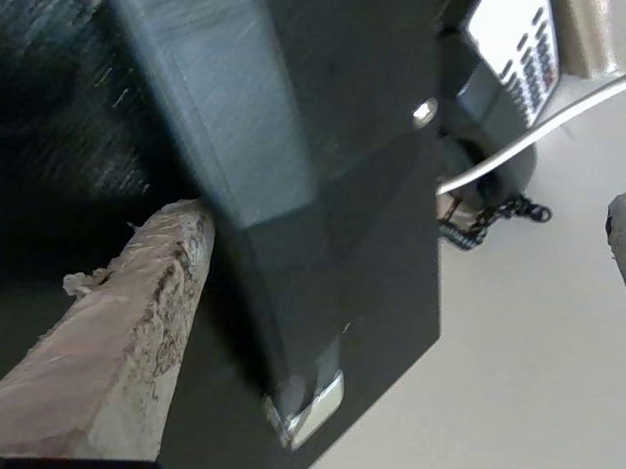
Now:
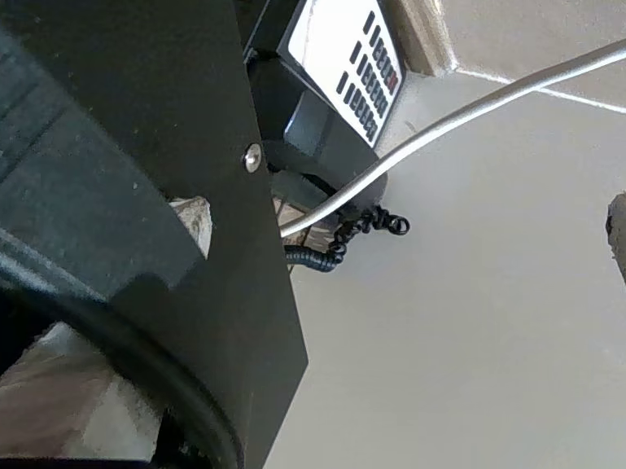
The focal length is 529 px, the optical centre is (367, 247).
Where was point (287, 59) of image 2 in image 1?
[466, 35]
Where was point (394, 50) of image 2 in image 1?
[555, 47]
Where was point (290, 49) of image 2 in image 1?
[469, 27]
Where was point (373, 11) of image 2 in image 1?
[542, 7]
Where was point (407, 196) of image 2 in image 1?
[551, 187]
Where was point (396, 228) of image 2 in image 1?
[537, 216]
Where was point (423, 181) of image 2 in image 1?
[569, 175]
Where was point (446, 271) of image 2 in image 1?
[584, 262]
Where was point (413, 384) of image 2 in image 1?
[539, 366]
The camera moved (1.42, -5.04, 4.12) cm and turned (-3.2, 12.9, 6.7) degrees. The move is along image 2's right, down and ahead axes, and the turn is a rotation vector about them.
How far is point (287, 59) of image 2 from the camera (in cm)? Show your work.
Match in image 1: (466, 35)
Lens distortion: small
With the camera's turn undone = (466, 35) rotated by (3.2, -12.9, -6.7) degrees = (320, -1)
Shift in y = -1 - 59 = -60 px
Pixels from centre = -1 - 247 = -248 px
Depth = (focal length * move down - pixels from centre * move ahead) / shift = (529 * (-5.04) - (-248) * 4.12) / (-60) = (-2666.16 - (-1021.76)) / (-60) = -1644.4 / (-60) = 27.4 cm
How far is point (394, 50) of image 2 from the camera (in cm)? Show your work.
Match in image 1: (555, 47)
Lens distortion: small
With the camera's turn undone = (555, 47) rotated by (3.2, -12.9, -6.7) degrees = (407, 9)
Shift in y = 9 - 50 = -41 px
Pixels from centre = 9 - 247 = -238 px
Depth = (focal length * move down - pixels from centre * move ahead) / shift = (529 * (-5.04) - (-238) * 4.12) / (-41) = (-2666.16 - (-980.56)) / (-41) = -1685.6 / (-41) = 41.1 cm
